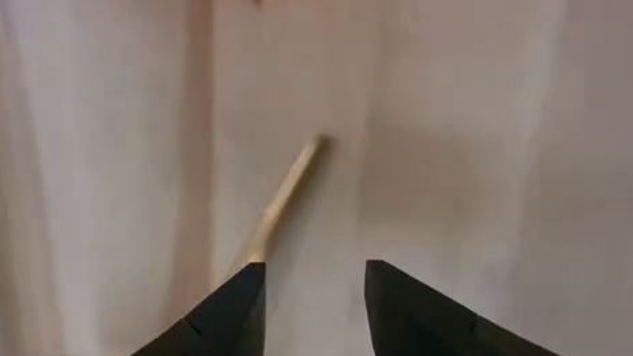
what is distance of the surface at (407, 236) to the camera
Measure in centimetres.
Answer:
About 12.3 centimetres.
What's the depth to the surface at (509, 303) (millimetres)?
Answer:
I'd say 124 millimetres.
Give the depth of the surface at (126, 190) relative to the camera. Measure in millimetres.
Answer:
Roughly 129 millimetres from the viewpoint.
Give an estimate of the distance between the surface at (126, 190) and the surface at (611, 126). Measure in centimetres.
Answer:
Roughly 13.0 centimetres in a straight line.
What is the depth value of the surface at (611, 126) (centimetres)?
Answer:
I'd say 11.2 centimetres.
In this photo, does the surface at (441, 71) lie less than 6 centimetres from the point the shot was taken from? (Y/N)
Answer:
N
